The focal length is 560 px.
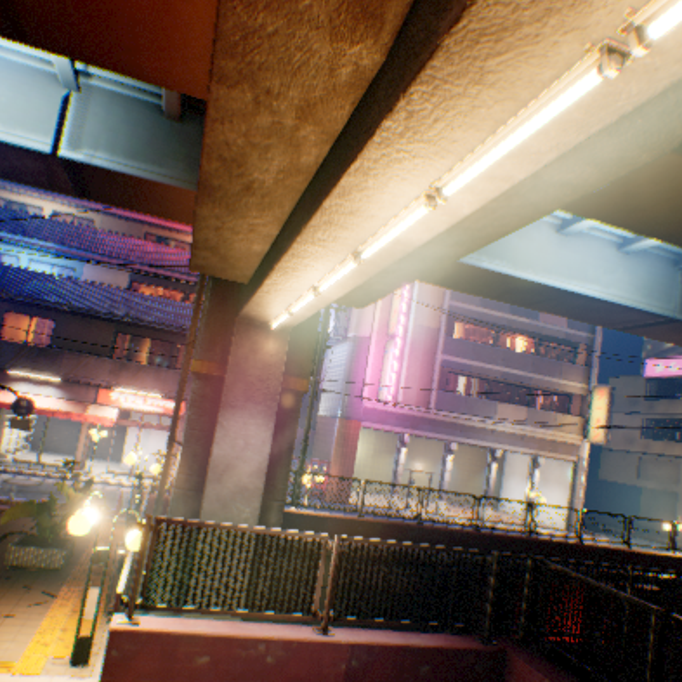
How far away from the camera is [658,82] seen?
3.72 metres

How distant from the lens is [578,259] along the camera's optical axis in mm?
13137

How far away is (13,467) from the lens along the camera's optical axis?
23822 millimetres

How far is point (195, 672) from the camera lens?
6.58 metres

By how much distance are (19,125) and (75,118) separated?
0.92 meters

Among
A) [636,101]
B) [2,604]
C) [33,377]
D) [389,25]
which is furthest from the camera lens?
[33,377]

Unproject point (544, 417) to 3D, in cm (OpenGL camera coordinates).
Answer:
(1206, -461, -3282)

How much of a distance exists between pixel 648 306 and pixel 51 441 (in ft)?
99.3

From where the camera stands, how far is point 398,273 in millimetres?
10876

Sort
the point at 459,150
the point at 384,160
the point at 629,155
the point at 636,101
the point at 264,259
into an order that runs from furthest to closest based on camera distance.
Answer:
the point at 264,259, the point at 629,155, the point at 384,160, the point at 459,150, the point at 636,101

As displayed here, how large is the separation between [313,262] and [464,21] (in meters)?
5.62

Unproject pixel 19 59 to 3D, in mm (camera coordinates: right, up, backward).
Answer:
(-5665, 4930, -10067)

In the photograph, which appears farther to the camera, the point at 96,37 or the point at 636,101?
the point at 96,37

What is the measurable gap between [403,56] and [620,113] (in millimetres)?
1661

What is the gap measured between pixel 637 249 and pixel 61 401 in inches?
947

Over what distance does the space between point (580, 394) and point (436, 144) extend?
32.4 meters

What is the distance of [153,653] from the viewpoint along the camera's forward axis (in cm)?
648

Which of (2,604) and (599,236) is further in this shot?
(599,236)

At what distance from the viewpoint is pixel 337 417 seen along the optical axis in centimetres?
3019

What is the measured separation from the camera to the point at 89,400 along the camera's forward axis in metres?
26.2

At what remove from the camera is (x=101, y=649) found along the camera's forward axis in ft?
26.1

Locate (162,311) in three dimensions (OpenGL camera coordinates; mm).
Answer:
(-8693, 1370, -27099)

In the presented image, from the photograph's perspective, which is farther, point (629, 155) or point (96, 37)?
point (96, 37)
